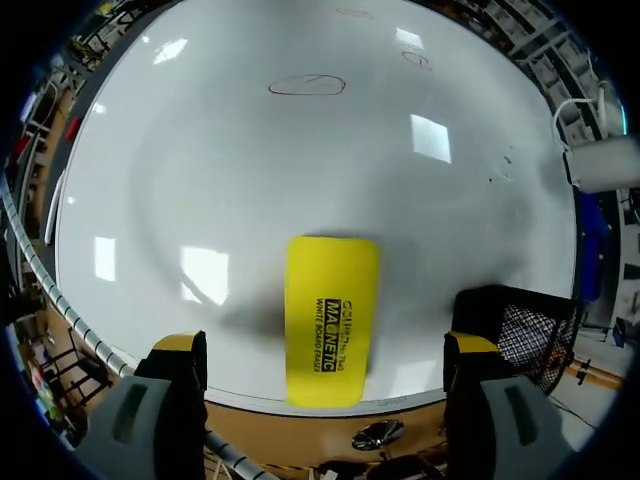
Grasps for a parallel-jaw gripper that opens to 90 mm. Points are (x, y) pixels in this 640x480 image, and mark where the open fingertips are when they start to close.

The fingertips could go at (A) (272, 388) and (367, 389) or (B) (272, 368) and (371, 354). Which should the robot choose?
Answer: B

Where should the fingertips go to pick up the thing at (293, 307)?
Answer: [[269, 323], [377, 324]]

